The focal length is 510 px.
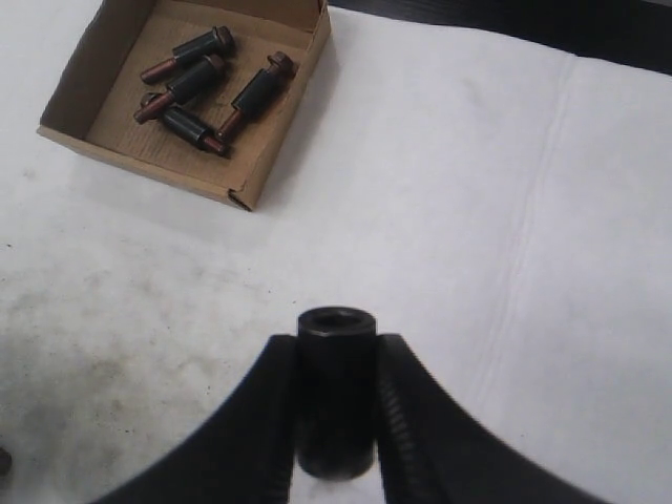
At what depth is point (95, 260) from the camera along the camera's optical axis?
0.359 metres

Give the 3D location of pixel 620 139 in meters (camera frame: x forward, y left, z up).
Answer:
(0.318, -0.174, 0.055)

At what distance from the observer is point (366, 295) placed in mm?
320

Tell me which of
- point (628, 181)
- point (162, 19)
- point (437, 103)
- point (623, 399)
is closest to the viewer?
point (623, 399)

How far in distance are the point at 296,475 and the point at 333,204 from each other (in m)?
0.165

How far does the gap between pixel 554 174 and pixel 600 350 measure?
0.348 feet

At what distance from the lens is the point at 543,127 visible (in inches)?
12.92

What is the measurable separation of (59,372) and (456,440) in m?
0.340

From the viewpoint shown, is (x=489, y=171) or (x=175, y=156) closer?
(x=489, y=171)

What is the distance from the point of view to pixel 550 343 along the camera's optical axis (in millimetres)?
295

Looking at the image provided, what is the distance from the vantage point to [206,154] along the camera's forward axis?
0.365 m

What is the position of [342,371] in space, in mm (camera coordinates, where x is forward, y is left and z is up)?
(105, -1, -29)

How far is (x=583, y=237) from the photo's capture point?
307 mm

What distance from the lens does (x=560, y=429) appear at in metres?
0.283

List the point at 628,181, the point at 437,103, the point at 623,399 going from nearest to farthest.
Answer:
1. the point at 623,399
2. the point at 628,181
3. the point at 437,103

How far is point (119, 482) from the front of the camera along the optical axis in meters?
0.317

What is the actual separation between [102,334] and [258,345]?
109mm

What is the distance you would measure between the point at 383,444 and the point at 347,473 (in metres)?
0.012

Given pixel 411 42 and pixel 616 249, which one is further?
pixel 411 42

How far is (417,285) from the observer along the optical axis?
0.316 m

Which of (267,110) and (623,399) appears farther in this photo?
(267,110)

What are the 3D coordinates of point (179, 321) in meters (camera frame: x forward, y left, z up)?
(0.337, 0.103, -0.061)

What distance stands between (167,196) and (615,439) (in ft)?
1.024
